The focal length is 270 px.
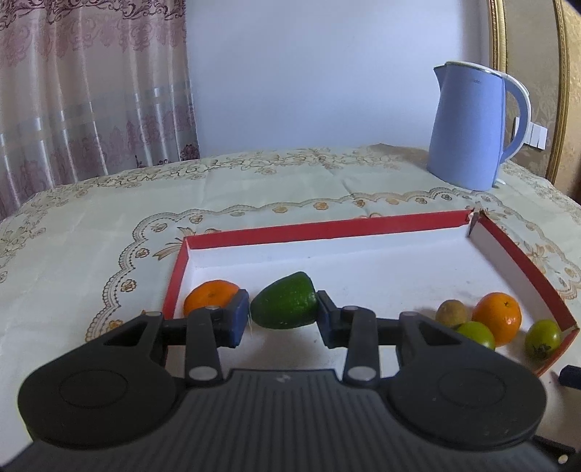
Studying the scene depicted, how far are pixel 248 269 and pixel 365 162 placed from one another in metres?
0.355

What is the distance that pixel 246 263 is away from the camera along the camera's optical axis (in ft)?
0.782

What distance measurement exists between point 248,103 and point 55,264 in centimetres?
97.3

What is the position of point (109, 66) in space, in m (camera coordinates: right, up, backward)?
(-0.566, 0.533, -0.622)

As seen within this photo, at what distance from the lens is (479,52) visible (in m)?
0.630

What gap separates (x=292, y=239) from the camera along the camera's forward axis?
0.781 feet

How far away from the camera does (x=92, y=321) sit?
0.179 metres

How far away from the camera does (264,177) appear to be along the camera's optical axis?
1.375 ft

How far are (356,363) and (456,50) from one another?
110.8 cm

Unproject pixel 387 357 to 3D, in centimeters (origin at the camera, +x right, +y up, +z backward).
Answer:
(6.9, -8.4, -15.7)

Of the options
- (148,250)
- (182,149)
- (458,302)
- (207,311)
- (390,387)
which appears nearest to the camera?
(390,387)

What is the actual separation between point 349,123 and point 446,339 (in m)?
1.034

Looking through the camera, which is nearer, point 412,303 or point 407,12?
point 412,303

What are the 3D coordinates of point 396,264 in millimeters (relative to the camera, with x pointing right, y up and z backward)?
(105, -31, -236)

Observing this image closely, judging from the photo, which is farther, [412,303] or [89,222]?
[89,222]

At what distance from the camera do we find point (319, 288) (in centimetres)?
21.4

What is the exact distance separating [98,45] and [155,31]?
0.323 meters

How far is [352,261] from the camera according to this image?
240mm

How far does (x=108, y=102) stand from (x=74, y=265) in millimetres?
704

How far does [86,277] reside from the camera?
0.225 meters

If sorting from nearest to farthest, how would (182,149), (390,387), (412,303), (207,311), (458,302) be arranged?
(390,387)
(207,311)
(458,302)
(412,303)
(182,149)

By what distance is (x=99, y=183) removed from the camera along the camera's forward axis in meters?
0.445

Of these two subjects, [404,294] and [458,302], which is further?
[404,294]
